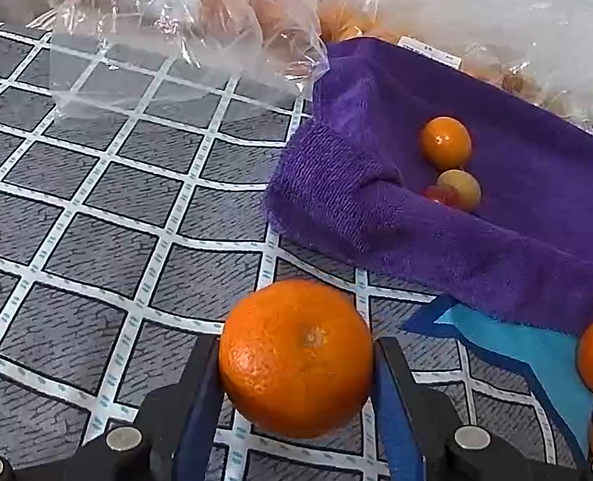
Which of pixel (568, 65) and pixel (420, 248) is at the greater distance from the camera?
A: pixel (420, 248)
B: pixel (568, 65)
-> B
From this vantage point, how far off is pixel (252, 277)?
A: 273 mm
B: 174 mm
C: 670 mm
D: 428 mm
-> B
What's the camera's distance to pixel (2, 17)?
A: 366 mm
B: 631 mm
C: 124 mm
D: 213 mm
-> A
